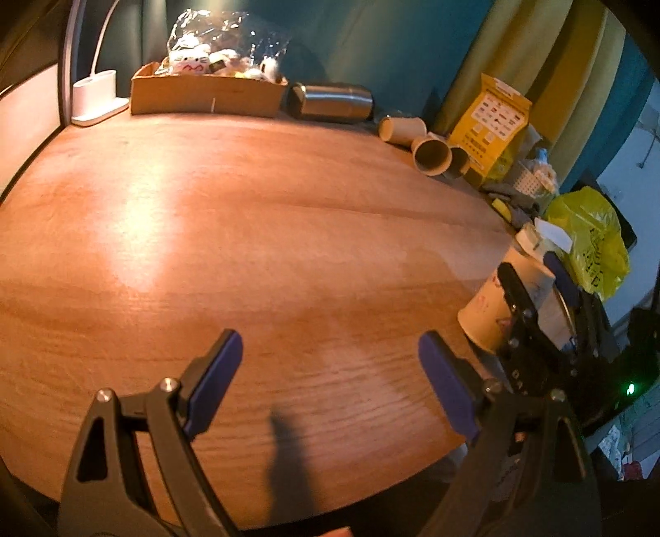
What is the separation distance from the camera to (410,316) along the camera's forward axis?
20.2 centimetres

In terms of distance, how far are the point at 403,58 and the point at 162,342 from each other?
63.5cm

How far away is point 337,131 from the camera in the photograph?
41.3cm

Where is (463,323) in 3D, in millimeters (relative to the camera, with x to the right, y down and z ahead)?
(126, 51, 209)

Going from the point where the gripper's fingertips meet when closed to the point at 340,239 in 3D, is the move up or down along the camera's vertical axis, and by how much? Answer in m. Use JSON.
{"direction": "up", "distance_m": 0.062}

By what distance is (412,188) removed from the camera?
0.36 m

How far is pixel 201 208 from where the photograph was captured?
19.4 centimetres

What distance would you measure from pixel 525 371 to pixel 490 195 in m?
0.47

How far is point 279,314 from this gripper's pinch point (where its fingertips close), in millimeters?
47

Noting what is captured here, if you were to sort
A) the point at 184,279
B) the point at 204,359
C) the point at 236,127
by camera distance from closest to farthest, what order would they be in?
1. the point at 204,359
2. the point at 184,279
3. the point at 236,127

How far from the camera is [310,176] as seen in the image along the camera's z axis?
0.28 m

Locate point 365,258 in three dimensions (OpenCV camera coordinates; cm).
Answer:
(3.2, -0.9, 22.6)

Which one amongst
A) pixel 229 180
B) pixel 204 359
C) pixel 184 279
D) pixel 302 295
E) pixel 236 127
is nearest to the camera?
pixel 204 359

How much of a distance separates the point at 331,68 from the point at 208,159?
0.38 m

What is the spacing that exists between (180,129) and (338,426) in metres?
0.37

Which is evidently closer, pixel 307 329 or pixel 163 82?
pixel 307 329

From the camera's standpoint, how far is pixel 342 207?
26.3 centimetres

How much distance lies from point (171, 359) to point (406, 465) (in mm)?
160

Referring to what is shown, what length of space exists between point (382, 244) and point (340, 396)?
154 millimetres

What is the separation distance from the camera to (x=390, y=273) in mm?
226

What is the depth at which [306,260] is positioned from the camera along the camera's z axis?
200 mm

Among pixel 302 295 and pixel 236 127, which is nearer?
pixel 302 295

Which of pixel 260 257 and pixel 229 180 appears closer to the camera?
pixel 260 257

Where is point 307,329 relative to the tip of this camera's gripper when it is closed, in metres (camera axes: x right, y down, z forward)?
(-0.014, 0.005, 0.034)

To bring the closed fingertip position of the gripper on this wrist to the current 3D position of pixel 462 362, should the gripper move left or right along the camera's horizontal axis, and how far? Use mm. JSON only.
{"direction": "right", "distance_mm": 52}

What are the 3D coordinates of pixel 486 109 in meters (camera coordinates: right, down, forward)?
(0.367, -0.370, 0.417)

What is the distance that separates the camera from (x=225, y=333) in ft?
0.34
